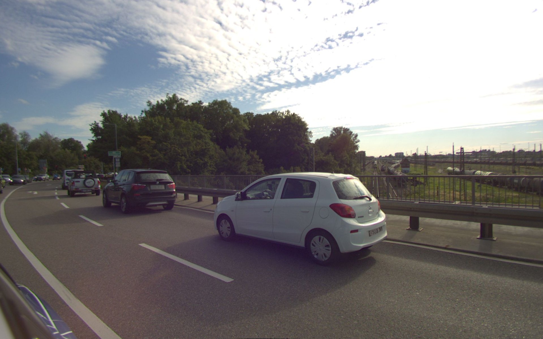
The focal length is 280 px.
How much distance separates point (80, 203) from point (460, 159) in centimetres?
6435

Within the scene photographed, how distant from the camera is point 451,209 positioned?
5.73m

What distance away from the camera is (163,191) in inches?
411

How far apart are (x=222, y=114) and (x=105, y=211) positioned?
51.4 m

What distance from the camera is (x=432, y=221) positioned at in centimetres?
691

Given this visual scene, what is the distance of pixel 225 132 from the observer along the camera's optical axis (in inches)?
2620

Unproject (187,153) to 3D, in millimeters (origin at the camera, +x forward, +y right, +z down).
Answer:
(38048, -10718, -1974)

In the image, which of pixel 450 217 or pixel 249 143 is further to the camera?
pixel 249 143

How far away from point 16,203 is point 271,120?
5934 cm

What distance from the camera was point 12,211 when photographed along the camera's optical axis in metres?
11.9

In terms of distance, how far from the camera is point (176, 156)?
3509cm

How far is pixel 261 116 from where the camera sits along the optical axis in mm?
69379

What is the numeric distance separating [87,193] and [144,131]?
2352 centimetres

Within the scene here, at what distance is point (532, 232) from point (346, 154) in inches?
2839

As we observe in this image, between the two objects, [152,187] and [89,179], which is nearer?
[152,187]

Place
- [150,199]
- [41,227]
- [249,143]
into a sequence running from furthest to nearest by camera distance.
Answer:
[249,143], [150,199], [41,227]

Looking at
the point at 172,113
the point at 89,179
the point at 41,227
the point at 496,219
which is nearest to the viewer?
the point at 496,219

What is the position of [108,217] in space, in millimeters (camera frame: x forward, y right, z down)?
(9758, -5490, 1631)

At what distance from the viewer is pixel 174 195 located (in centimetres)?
1073

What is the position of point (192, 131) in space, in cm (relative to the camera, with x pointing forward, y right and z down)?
(4566, -1206, -581)

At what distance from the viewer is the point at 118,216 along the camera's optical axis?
9914 millimetres

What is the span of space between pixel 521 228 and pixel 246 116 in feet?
219
